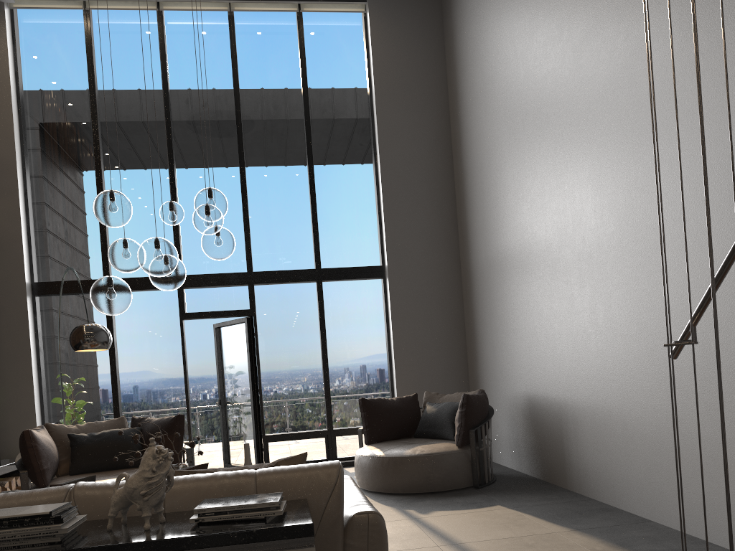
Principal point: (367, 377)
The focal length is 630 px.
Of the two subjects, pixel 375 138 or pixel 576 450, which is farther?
pixel 375 138

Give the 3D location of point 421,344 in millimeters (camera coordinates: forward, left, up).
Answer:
(7990, -689, 429)

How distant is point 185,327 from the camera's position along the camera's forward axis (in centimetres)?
2490

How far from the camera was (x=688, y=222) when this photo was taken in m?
3.68

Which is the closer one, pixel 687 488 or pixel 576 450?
pixel 687 488

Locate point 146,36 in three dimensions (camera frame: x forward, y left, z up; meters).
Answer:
(7.78, 2.74, 4.23)

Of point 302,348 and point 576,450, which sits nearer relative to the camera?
point 576,450

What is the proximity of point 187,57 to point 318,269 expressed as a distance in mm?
3086

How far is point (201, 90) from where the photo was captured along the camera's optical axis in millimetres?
7865

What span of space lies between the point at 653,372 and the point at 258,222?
5.40 m

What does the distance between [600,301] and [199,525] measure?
12.2ft

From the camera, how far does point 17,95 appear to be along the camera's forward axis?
7.46m

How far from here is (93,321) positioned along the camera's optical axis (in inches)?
302

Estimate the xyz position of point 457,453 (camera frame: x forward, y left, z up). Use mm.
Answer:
(5791, -830, -695)

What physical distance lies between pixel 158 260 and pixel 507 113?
408 cm

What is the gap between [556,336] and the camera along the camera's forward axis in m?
5.50

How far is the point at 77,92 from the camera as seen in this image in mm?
7653

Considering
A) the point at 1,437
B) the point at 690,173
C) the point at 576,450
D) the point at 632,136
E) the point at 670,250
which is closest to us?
the point at 690,173

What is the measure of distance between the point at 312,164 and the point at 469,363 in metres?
3.21

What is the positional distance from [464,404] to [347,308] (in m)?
2.81

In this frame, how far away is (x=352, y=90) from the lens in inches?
321

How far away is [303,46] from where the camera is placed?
26.1ft

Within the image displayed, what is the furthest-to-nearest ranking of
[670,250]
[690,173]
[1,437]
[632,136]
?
[1,437] → [632,136] → [670,250] → [690,173]
